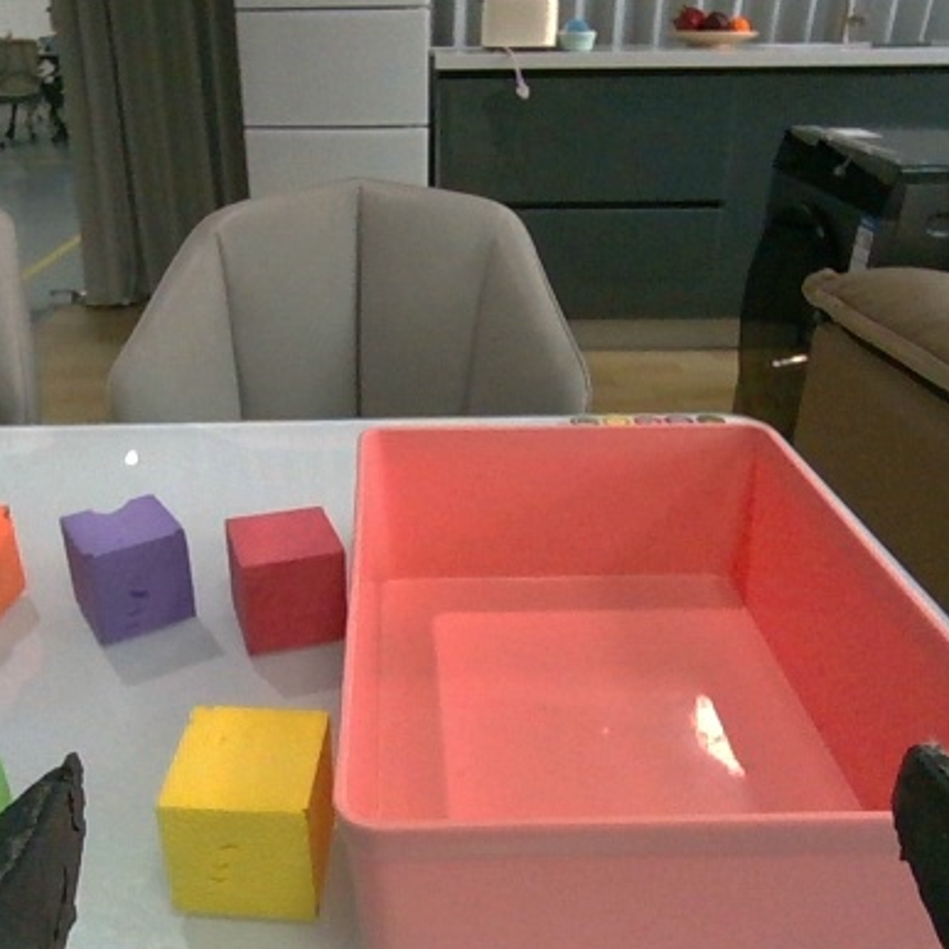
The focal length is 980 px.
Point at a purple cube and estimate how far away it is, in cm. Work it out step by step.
Position in the image: (131, 574)
Opposite edges: (117, 513), (147, 632)
Apparent size = sqrt((147 - 117)**2 + (632 - 513)**2) = 123 px
True size ~ 7.3 cm
Distance = focal length * true size / apparent size = 980 * 7.3 / 123 = 58.2 cm
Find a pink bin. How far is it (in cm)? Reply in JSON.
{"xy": [645, 677], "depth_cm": 53.9}
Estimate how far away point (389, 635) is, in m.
0.58
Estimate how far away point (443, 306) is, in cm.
103.4
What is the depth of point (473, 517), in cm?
61.2
